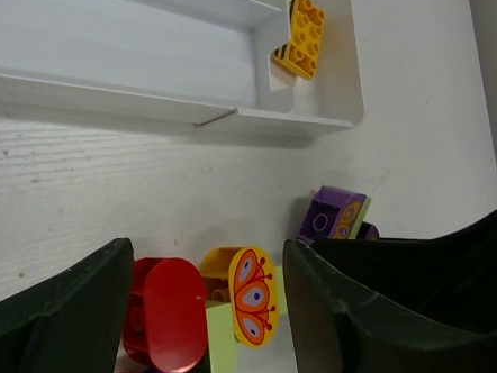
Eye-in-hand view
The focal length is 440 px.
(1) Hey, if someone wanted to slide the purple brick seen at 332,215 so it lines up with the gripper, would they push it right or left in the photo?
Solution: left
(2) If the gripper moves 3.2 inches forward, will its fingertips overshoot the yellow butterfly brick seen at 252,297?
Solution: yes
(3) What is the camera-frame offset (left/right, up/down, forward/back) of the purple brick seen at 332,215 relative to the red rounded brick seen at 169,312? Answer in inches.
Solution: 4.1 to the right, 2.0 up, 3.0 forward
(4) Which direction, right or left, gets the yellow butterfly brick seen at 252,297 over to the purple brick seen at 332,215?
Solution: right
(5) Is the yellow butterfly brick seen at 252,297 located up or down from the purple brick seen at 332,215, as seen in the picture?
Solution: down
